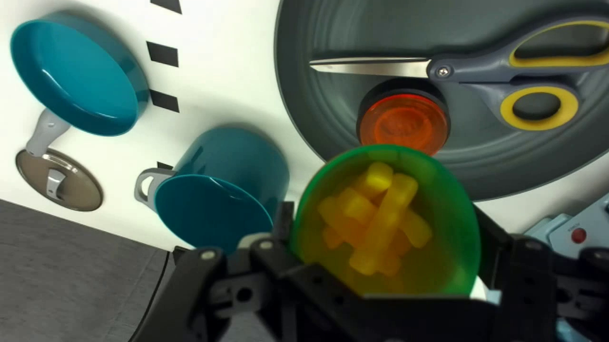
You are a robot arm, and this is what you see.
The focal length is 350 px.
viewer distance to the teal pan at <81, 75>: 13.1 in
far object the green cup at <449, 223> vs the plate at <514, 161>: the plate
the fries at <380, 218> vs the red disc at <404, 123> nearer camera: the fries
